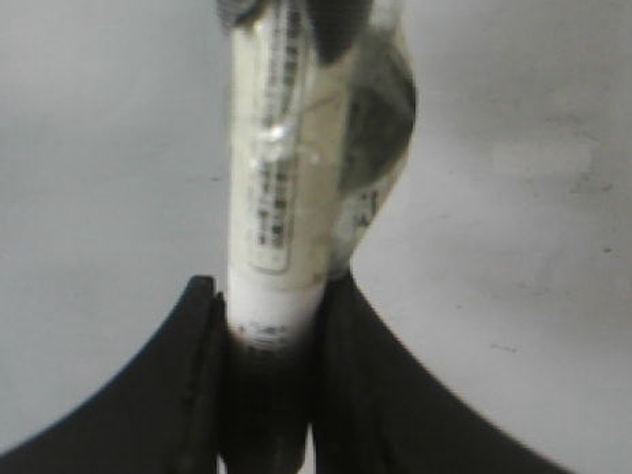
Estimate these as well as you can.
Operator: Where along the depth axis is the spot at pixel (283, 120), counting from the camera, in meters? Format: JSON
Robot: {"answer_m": 0.078}
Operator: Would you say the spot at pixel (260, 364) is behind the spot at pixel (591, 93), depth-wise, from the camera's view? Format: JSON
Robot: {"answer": false}
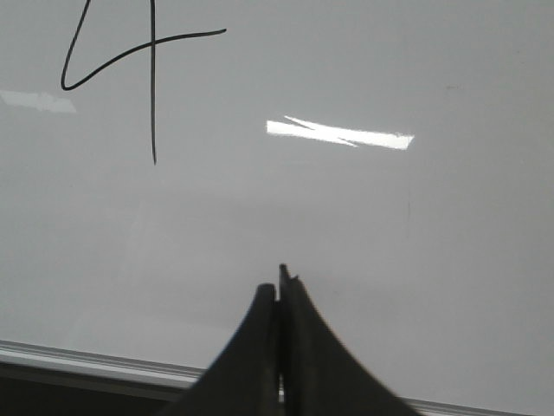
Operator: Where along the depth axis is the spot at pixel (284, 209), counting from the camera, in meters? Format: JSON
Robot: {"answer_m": 0.339}
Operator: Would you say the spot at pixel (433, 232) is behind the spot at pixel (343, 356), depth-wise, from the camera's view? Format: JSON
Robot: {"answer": true}
